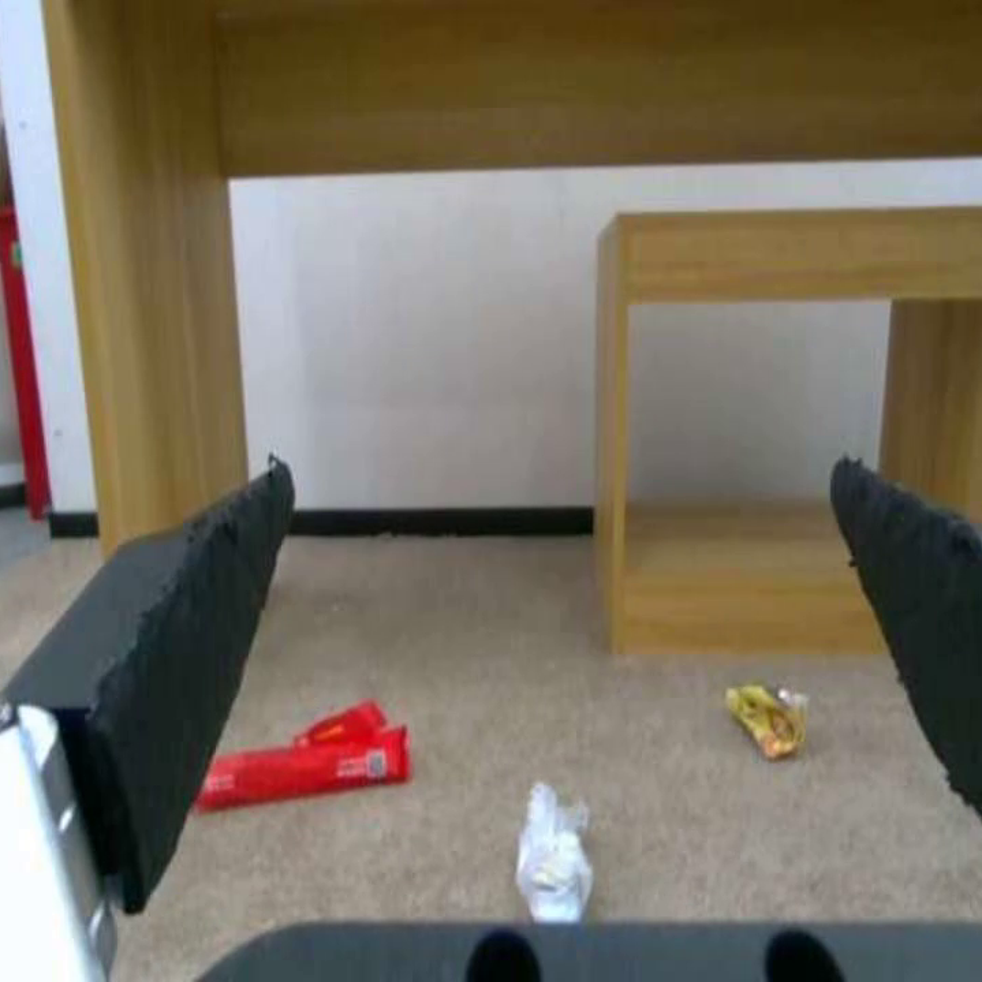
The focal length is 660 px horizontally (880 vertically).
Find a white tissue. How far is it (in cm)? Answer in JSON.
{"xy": [552, 858], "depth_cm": 56.4}
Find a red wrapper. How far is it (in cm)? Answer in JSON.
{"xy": [306, 762], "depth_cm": 70.2}
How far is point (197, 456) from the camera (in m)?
1.014
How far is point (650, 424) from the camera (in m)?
1.415
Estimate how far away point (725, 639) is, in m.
0.968
